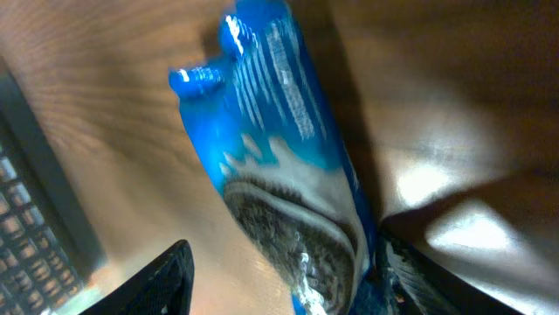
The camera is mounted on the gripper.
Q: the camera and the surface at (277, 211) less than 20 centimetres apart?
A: yes
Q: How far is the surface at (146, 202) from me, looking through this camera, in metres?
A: The depth is 0.229 metres.
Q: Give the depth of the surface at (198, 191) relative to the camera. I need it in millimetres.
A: Looks like 165 millimetres.
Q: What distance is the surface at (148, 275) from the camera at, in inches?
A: Somewhere near 2.7 inches.
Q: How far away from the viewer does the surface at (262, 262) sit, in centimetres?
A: Its depth is about 15.2 centimetres.
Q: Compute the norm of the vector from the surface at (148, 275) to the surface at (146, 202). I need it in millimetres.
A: About 177 millimetres, straight-line.
